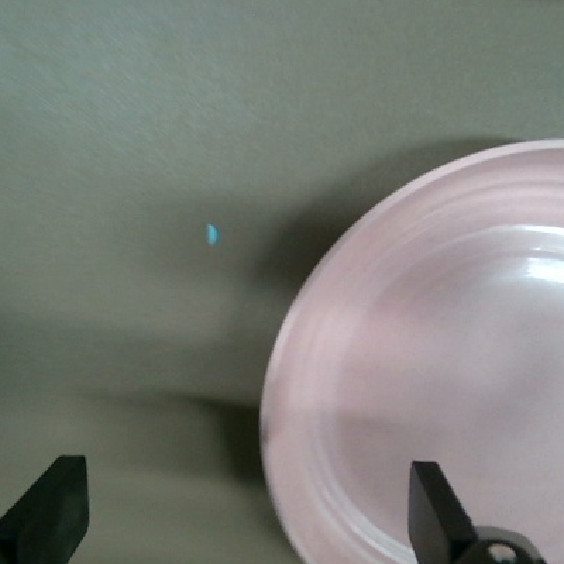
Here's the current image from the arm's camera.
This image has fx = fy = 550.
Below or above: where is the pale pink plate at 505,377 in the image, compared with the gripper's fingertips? The pale pink plate at 505,377 appears above the gripper's fingertips in the image.
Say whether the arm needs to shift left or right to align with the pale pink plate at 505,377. Right for the pale pink plate at 505,377.
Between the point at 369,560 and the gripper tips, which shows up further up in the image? In the image, the gripper tips appear further up.
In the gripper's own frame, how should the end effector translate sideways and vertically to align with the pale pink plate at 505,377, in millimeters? Move the gripper 97 millimeters right and 21 millimeters up.
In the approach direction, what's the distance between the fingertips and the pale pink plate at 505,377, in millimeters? Still 52 millimeters.
